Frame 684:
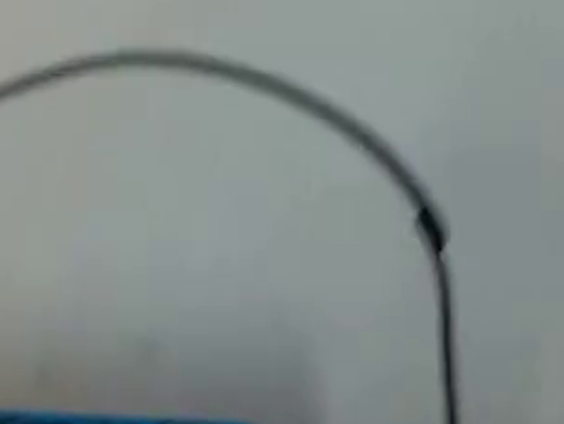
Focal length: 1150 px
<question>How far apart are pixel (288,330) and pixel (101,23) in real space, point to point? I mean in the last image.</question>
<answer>0.076m.</answer>
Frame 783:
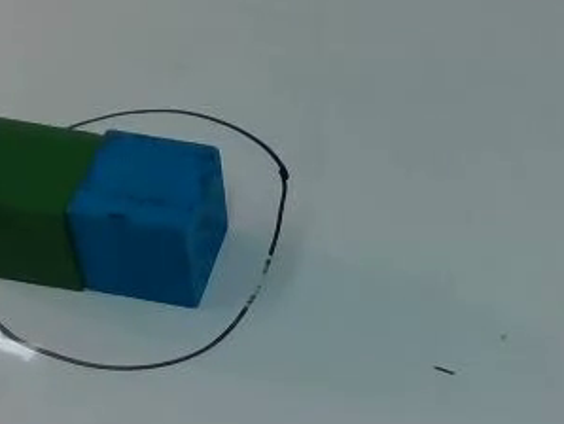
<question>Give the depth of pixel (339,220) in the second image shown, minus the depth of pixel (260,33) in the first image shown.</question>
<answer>0.295m.</answer>
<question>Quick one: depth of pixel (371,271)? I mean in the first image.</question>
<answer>0.214m.</answer>
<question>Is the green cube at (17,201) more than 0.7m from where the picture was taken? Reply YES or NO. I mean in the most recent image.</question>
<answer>NO.</answer>
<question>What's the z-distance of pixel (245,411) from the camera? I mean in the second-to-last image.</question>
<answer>0.213m.</answer>
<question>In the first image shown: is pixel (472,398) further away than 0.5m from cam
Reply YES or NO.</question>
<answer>NO.</answer>
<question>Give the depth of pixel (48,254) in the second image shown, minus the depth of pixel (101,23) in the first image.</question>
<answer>0.243m.</answer>
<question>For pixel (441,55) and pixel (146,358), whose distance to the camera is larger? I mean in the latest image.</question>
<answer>Pixel (441,55).</answer>
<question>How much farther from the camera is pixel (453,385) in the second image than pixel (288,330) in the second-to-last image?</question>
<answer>0.245m.</answer>
